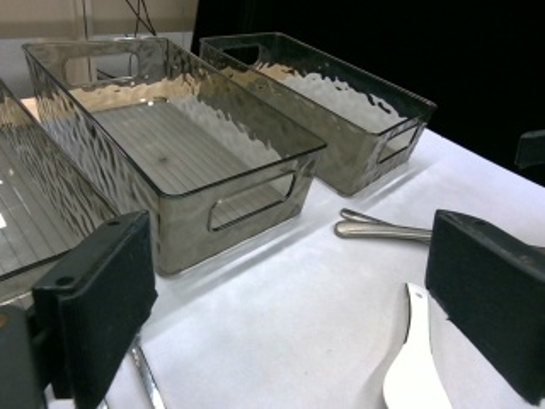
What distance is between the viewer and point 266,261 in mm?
297

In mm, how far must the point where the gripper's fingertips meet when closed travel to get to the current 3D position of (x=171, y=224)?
135

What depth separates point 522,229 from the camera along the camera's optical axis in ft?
1.374

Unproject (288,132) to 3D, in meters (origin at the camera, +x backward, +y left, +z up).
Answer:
(-0.335, -0.014, 0.065)

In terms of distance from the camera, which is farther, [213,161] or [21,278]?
[213,161]

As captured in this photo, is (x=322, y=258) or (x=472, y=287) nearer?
(x=472, y=287)

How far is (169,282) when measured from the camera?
0.860ft

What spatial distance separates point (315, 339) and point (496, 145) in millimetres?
784

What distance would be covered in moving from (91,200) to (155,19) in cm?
178.7

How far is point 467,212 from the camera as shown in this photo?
421 mm

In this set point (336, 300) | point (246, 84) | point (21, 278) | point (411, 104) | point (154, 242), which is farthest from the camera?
point (411, 104)

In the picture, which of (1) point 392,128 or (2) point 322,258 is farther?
(1) point 392,128

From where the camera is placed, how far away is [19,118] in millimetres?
274

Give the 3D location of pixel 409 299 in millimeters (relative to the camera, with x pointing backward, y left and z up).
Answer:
(-286, -105, -73)

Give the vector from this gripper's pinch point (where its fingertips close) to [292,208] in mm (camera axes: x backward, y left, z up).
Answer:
(-215, -11, 4)

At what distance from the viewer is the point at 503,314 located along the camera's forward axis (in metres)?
0.075

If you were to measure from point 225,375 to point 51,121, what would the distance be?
0.283 m

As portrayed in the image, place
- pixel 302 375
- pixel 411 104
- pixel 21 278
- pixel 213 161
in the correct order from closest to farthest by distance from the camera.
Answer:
1. pixel 21 278
2. pixel 302 375
3. pixel 213 161
4. pixel 411 104

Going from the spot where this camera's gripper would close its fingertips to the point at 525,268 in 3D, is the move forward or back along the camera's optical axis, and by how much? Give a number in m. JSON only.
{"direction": "back", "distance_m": 0.044}

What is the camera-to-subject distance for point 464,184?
0.467 meters

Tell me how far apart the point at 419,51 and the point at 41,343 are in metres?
1.004

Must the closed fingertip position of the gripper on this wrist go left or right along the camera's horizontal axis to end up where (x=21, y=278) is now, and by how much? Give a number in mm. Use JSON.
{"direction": "left", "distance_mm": 117}

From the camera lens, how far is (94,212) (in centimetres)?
21.8

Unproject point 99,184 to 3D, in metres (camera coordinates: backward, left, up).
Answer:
(-0.296, 0.141, 0.016)

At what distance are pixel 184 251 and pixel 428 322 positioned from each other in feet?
0.596

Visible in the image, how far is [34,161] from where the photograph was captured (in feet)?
0.924

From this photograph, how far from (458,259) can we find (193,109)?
0.395 meters
